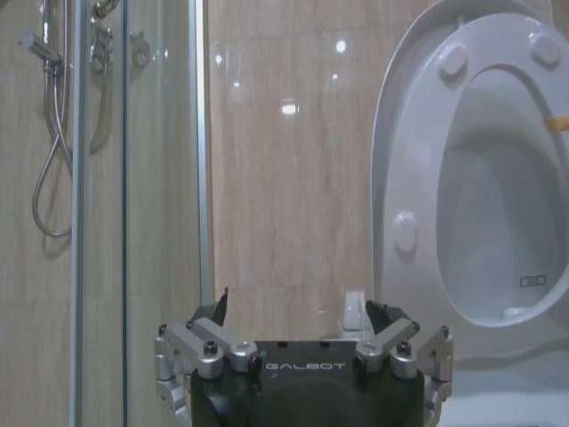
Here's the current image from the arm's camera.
[request] The spot at pixel x=148, y=38 and the spot at pixel x=125, y=76: which is further from the camera?
[reply] It's the spot at pixel x=148, y=38.
[request] Estimate how far from the lens the spot at pixel x=79, y=291 is. Give it in centimetres.
[reply] 41.2 cm.
[request] The spot at pixel x=125, y=76 to the spot at pixel x=22, y=329, how far, in centimetres?
[reply] Just about 74.0 cm.
[request] Along the viewing direction, how far away is the spot at pixel x=22, y=329, in centimetres?
[reply] Somewhere near 85.3 cm.
[request] Along the viewing direction, how far away is the spot at pixel x=260, y=262, in centimetres?
[reply] About 88.0 cm from the camera.
